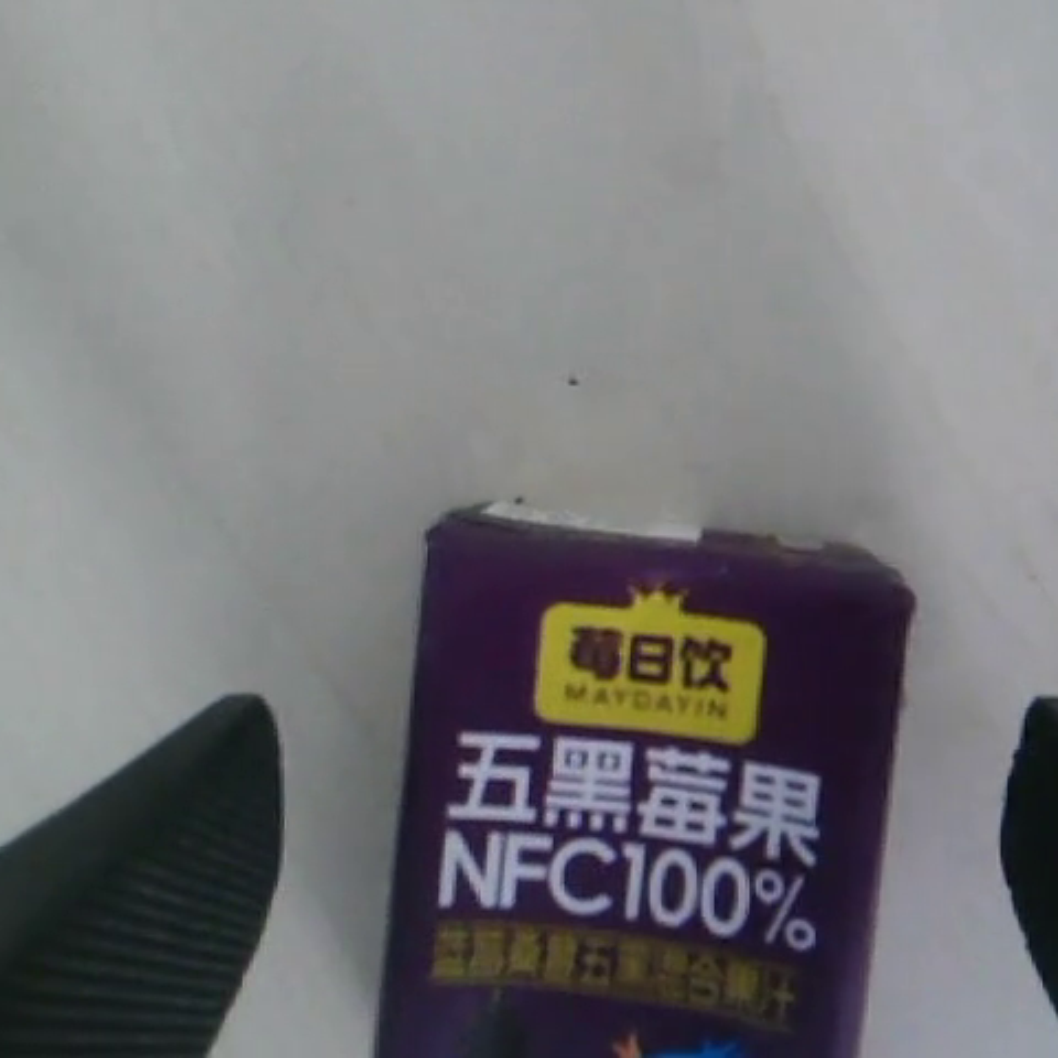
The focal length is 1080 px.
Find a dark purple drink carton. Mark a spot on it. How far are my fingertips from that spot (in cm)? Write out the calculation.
Where the fingertips would meet: pixel (651, 769), depth ~ 12.0 cm
Dark purple drink carton: pixel (649, 794), depth ~ 10.8 cm
Forward = object depth - fingertip depth = 10.8 - 12.0 = -1.2 cm
Right of the fingertips ~ 0.0 cm
Down from the fingertips ~ -0.1 cm
Total distance = sqrt(forward**2 + right**2 + down**2) = sqrt((-1.2)**2 + 0.0**2 + (-0.1)**2) = 1.2 cm
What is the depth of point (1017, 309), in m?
0.138
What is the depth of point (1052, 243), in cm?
13.7
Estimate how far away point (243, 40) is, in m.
0.141
